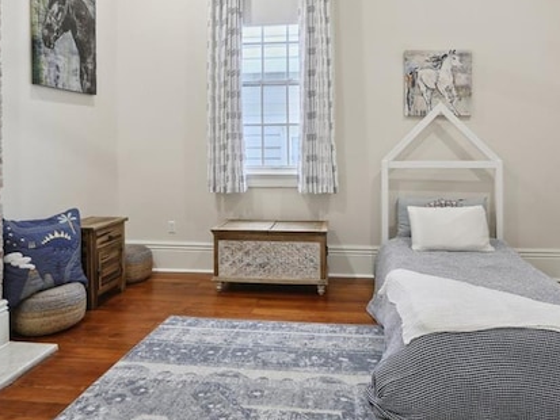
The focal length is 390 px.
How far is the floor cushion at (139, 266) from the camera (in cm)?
357.9
